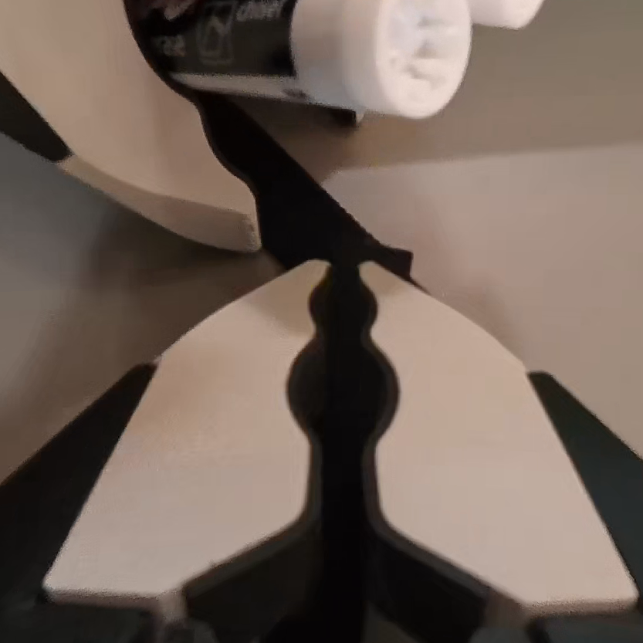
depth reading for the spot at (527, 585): 6.6 centimetres
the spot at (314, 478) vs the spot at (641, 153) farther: the spot at (641, 153)
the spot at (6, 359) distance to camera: 15.1 centimetres
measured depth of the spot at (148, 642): 6.3 centimetres
